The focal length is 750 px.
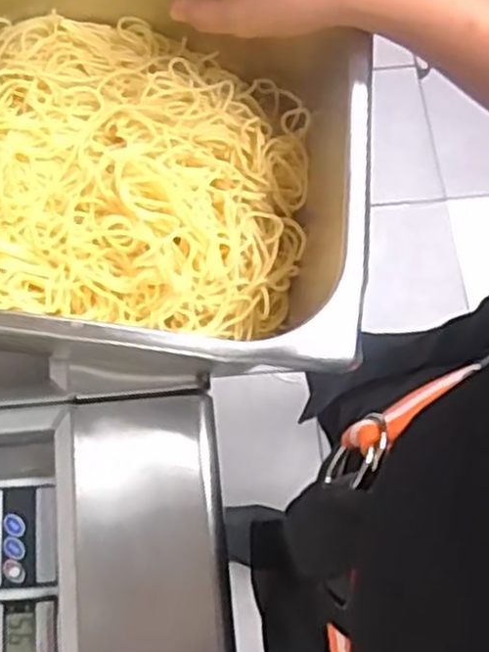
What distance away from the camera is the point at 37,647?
0.522 meters

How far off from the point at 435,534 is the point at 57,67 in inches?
14.37

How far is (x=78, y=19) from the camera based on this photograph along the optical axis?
0.491 metres

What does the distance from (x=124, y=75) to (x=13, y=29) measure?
8.7 cm

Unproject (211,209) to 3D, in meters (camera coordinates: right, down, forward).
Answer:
(-0.020, -0.071, 0.442)

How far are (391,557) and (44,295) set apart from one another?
223 mm

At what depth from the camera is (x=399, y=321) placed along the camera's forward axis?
136.5 centimetres

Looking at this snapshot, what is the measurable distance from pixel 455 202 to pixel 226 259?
108.6cm

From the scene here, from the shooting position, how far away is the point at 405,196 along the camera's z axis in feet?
5.226

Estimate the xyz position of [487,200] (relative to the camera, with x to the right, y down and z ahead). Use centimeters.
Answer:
(44.9, -24.0, 142.2)

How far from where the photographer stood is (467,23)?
0.374 metres

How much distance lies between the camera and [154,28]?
1.608ft

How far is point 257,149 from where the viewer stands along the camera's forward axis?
1.559 ft

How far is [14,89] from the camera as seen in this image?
47.1 cm

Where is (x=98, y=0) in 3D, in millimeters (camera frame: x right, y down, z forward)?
(-98, -219, 476)

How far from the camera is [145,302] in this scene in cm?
42.7
